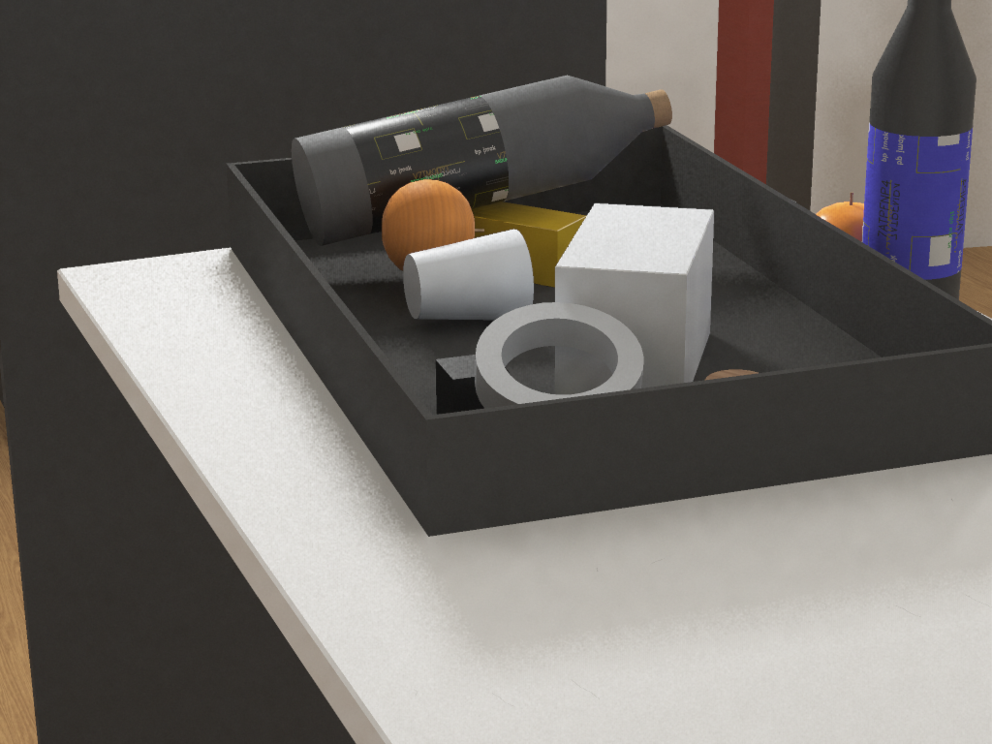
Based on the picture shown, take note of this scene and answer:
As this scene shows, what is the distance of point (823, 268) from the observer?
155.0cm

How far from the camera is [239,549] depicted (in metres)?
1.225

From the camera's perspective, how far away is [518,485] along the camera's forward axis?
121.7 cm

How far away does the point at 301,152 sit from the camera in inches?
63.11

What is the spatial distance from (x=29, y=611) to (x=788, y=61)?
6.114 feet

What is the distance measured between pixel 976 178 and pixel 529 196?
269.9cm

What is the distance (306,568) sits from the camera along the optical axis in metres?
1.172

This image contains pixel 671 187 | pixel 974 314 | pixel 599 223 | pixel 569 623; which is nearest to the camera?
pixel 569 623

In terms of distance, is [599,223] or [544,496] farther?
[599,223]

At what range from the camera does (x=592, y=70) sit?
2.160 metres

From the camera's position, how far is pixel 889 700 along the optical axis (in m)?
1.028

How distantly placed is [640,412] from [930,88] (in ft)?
1.336

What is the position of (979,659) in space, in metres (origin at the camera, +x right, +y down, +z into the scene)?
(0.254, 0.151, 1.067)

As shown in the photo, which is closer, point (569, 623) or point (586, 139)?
point (569, 623)

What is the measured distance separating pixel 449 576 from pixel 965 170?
57.9 centimetres

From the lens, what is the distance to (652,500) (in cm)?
125.0

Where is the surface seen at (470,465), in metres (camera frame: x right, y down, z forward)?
(-0.015, 0.055, 1.202)

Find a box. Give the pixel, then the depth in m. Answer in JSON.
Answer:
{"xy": [639, 290], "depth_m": 1.363}
